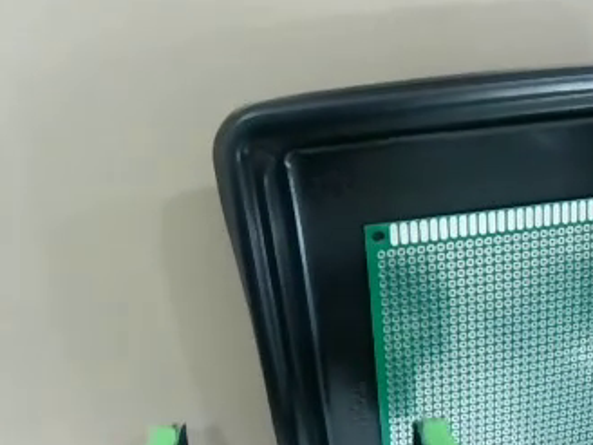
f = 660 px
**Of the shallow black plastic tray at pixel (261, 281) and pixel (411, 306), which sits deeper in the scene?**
Pixel (411, 306)

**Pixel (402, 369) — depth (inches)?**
Approx. 6.6 inches

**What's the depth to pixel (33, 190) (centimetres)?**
Approx. 15.3 centimetres

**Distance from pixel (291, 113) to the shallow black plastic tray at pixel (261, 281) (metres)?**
Approx. 0.034 metres

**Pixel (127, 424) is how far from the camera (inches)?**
Approx. 6.7 inches

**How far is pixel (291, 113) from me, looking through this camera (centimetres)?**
Approx. 12.1 centimetres

